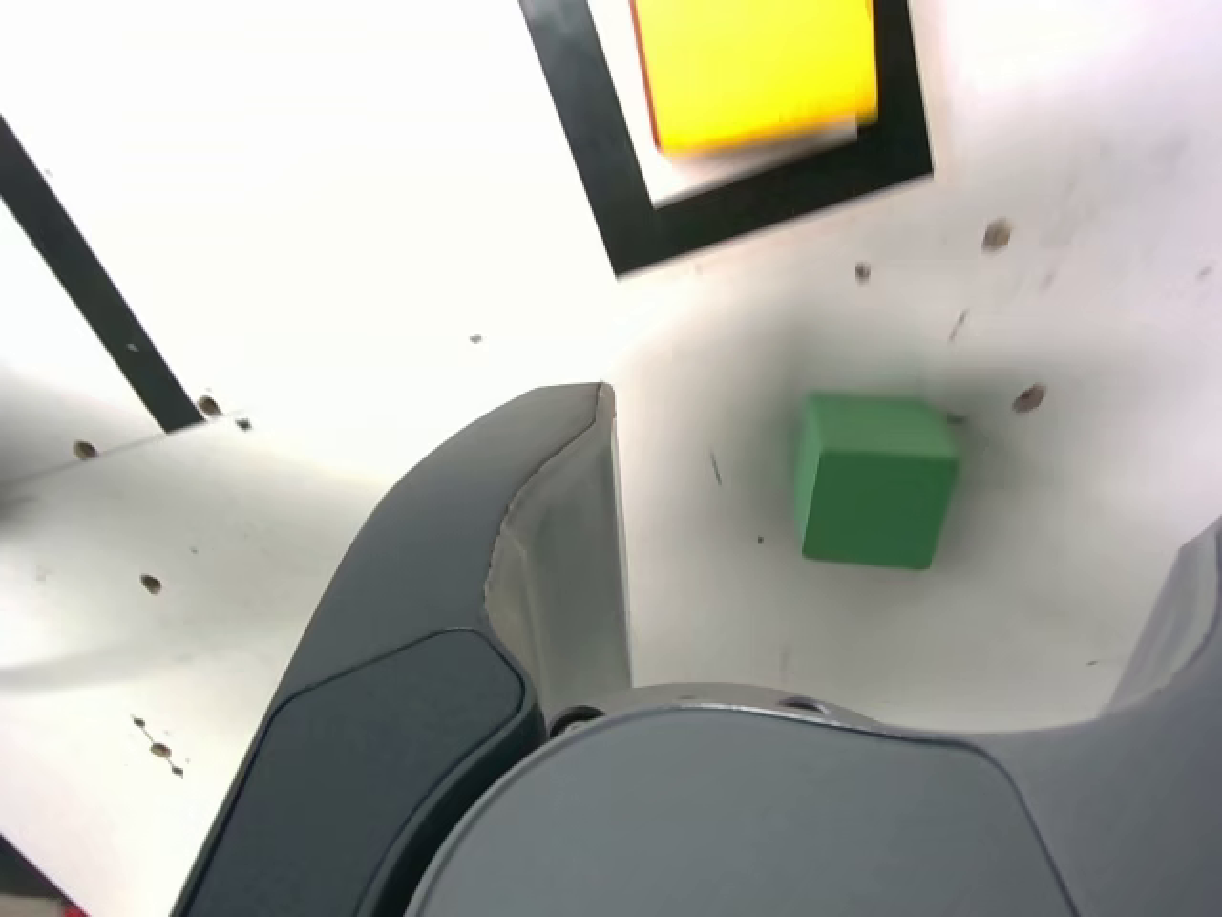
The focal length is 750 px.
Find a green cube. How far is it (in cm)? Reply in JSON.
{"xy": [875, 476], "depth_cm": 21.4}
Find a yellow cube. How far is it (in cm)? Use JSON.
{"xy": [757, 71], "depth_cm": 16.9}
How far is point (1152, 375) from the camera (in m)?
0.231
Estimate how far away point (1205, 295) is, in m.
0.218
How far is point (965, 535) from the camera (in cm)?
26.7
